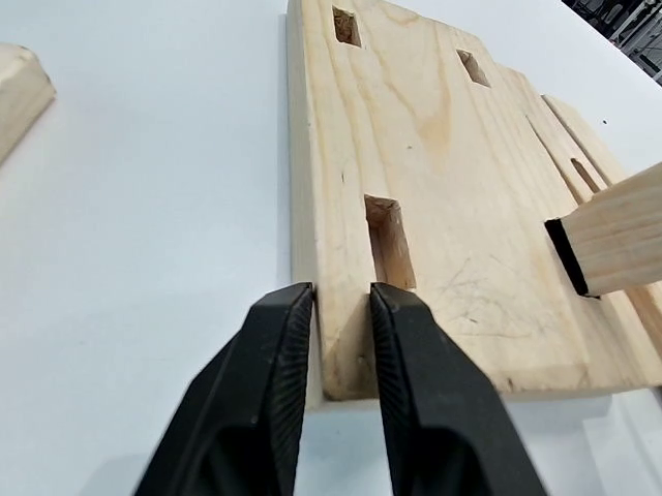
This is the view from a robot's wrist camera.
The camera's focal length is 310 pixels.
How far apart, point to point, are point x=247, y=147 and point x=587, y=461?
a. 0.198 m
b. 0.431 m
a

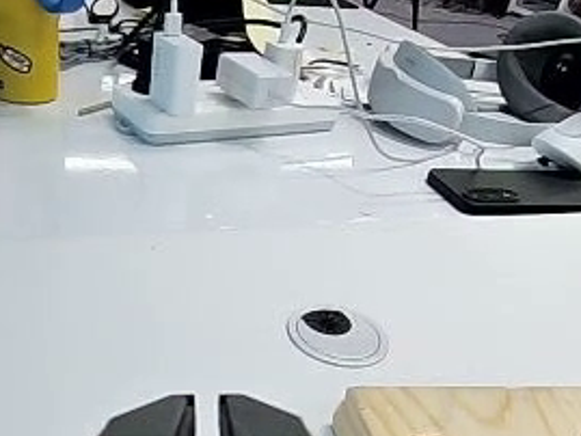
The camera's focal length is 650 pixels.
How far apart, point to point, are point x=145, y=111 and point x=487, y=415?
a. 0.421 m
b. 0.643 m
a

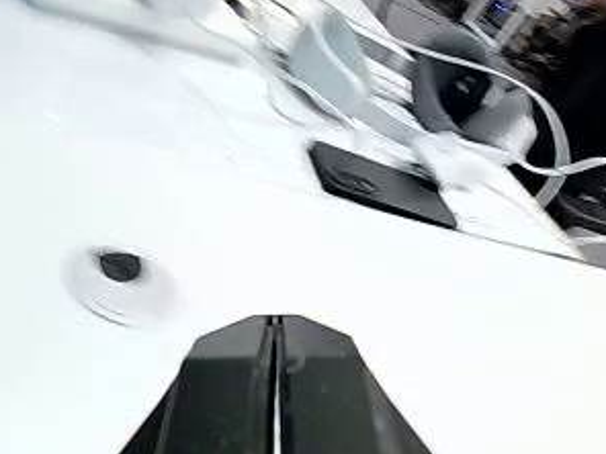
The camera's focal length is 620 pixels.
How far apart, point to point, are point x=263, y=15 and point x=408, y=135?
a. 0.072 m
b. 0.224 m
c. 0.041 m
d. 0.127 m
b

